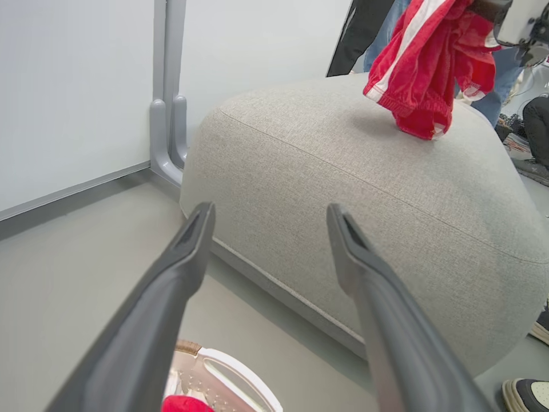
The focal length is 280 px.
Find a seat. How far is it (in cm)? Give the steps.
Pixel: (354, 171)
Edges: (222, 103), (538, 314)
Size in the image = sqrt((538 - 222)**2 + (314 - 103)**2) = 380 px
Actual size ~ 50.7 cm
Depth = focal length * actual size / size in the image = 280 * 50.7 / 380 = 37.4 cm
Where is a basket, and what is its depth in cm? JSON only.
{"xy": [234, 377], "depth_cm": 29.7}
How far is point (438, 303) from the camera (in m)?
0.328
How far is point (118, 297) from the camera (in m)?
0.484
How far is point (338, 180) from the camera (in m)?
0.364
